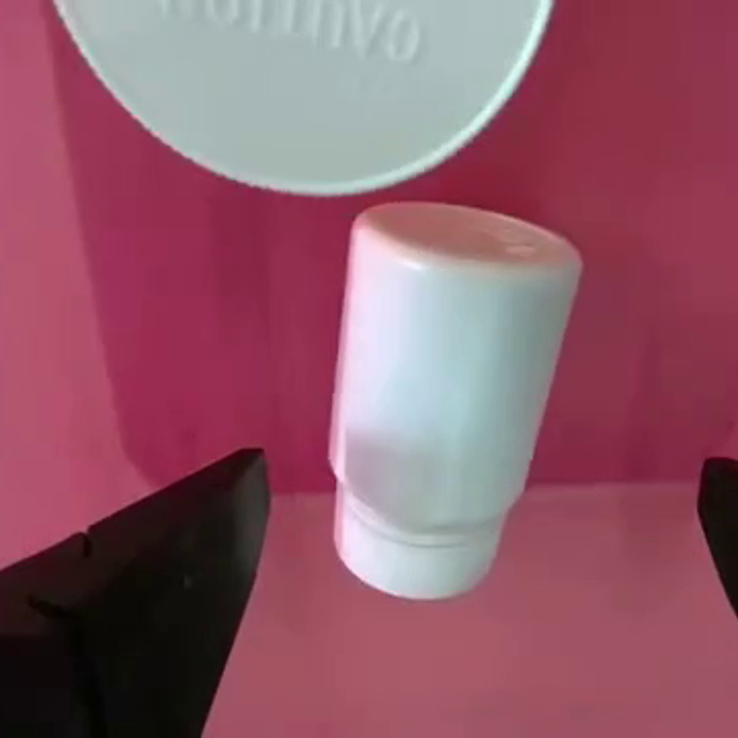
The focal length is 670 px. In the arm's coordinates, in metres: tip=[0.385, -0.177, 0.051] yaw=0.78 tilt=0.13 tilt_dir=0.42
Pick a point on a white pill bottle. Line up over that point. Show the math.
White pill bottle: at (441, 390)
Where the gripper would land: (489, 472)
Error right in the picture: about -0.008 m
Error up in the picture: about 0.016 m
Picture right, in the arm's axes = (cos(yaw), sin(yaw)) = (cos(0.78), sin(0.78)) = (0.711, 0.703)
Picture up, in the arm's axes = (-sin(yaw), cos(yaw)) = (-0.703, 0.711)
Move = error right * picture right + error up * picture up = -0.008 * (0.711, 0.703) + 0.016 * (-0.703, 0.711) = (-0.017, 0.006) m
Target = tip + move = (0.385, -0.177) + (-0.017, 0.006) = (0.368, -0.171) m
Length of the move = sqrt((-0.017)^2 + 0.006^2) = 0.018 m
Lined up already (within 0.02 m)? 0.018 < 0.02, so yes
